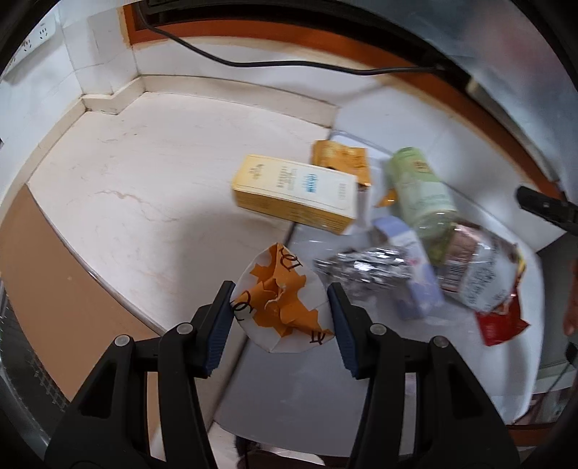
[request] Swiping on a touchscreen showing this image from the crumpled orange-and-white paper wrapper straight over to the green package, would the swipe go right or left?
[reply] right
[request] Someone told to hand over the right one of the crumpled orange-and-white paper wrapper and the green package, as seen in this photo, gives the crumpled orange-and-white paper wrapper. Was that wrong?
[reply] yes
[request] Applying a synthetic depth-of-field filter focused right near the lens, which would lose more detail, the crumpled orange-and-white paper wrapper or the orange packet located at column 341, row 162?
[reply] the orange packet
[request] If the picture were flipped upside down, would the orange packet located at column 341, row 162 be below the crumpled orange-and-white paper wrapper?
[reply] yes
[request] Which statement about distance from the camera is true: the crumpled orange-and-white paper wrapper is nearer or the orange packet located at column 341, row 162 is nearer?
[reply] the crumpled orange-and-white paper wrapper is nearer
[request] Which side edge of the image is the pale blue carton located at column 415, row 267 close to, left or right?
[reply] right
